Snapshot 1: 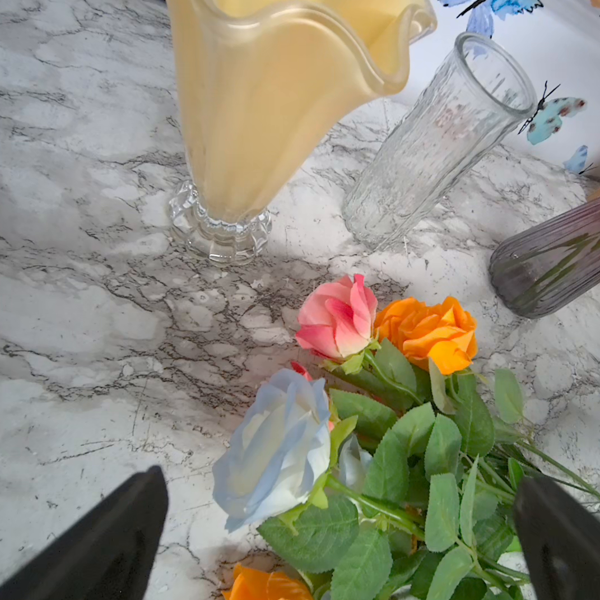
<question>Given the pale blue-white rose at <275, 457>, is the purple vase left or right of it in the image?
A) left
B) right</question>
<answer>B</answer>
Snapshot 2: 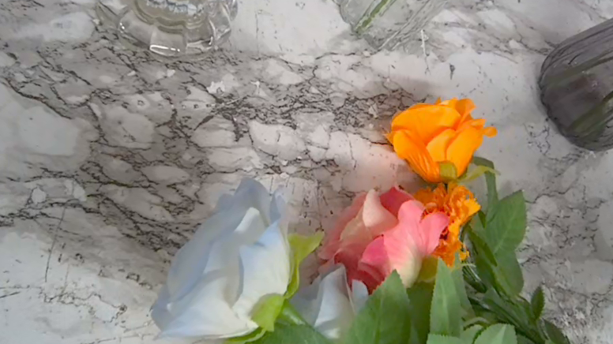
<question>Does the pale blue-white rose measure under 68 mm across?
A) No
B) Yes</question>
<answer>B</answer>
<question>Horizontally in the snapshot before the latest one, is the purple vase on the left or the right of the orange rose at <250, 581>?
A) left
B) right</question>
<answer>B</answer>
